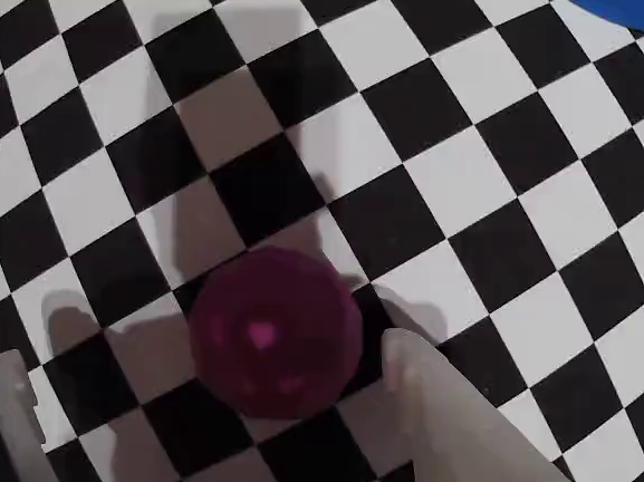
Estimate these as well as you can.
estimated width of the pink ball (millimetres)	32
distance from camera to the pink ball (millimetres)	110
